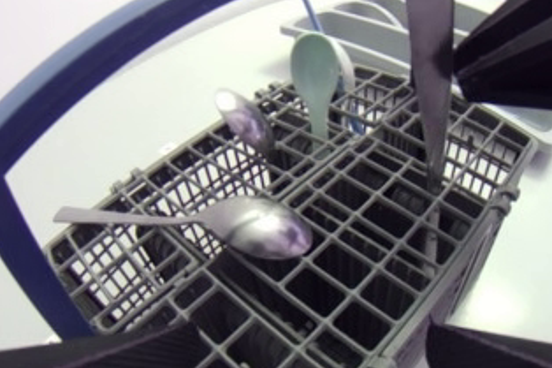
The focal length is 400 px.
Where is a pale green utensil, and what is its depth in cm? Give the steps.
Location: (317, 71)
Edge pixels: (297, 92), (339, 78)
Span in the image = sqrt((339 - 297)^2 + (92 - 78)^2) = 44 px
Actual span ≈ 2.2 cm
Distance = focal length * actual span / span in the image = 400 * 2.2 / 44 = 20.0 cm
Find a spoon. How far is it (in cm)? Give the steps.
Location: (243, 117)
Edge pixels: (221, 88), (270, 153)
Span in the image = sqrt((270 - 221)^2 + (153 - 88)^2) = 81 px
Actual span ≈ 3.6 cm
Distance = focal length * actual span / span in the image = 400 * 3.6 / 81 = 17.8 cm
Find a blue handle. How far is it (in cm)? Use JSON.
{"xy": [138, 27], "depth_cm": 7.6}
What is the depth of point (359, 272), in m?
0.15
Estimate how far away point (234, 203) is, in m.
0.15
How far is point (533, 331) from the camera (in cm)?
23.9
